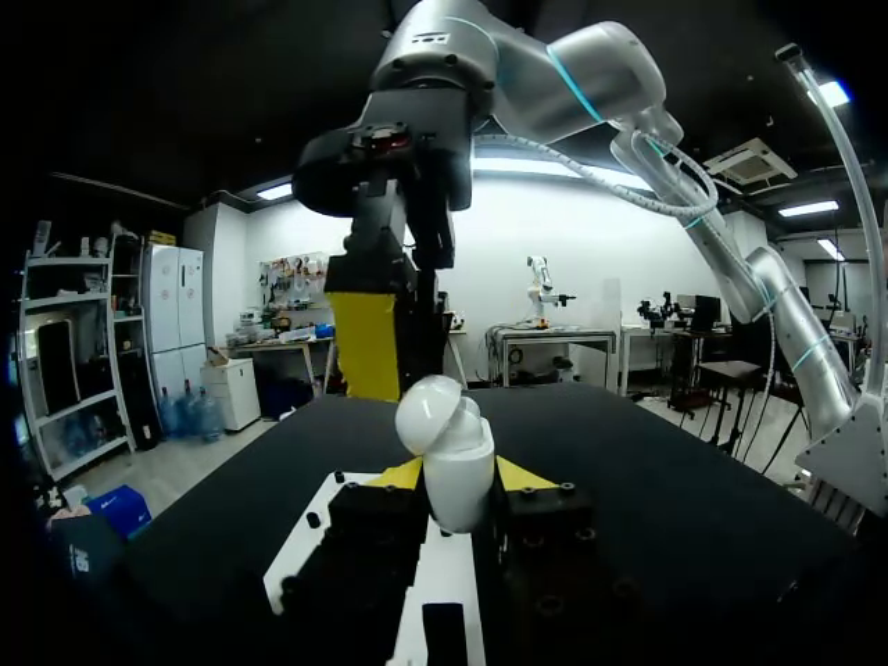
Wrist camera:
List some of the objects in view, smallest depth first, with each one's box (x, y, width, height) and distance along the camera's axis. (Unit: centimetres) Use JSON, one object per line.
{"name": "white cabinet", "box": [201, 359, 60, 71], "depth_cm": 195.0}
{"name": "black monitor", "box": [690, 296, 32, 37], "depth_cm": 196.4}

